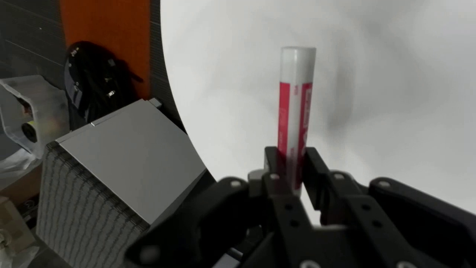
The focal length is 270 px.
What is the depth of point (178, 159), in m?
1.225
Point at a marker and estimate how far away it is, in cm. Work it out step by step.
Position in the image: (296, 108)
Endpoints: (278, 119), (308, 121)
Apparent span = √((308 - 278)² + (121 - 119)²) = 30 px
Real span ≈ 1.7 cm
Depth = focal length × real span / apparent span = 270 × 1.7 / 30 = 15.3 cm
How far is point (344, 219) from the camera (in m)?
0.104
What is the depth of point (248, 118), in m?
0.375
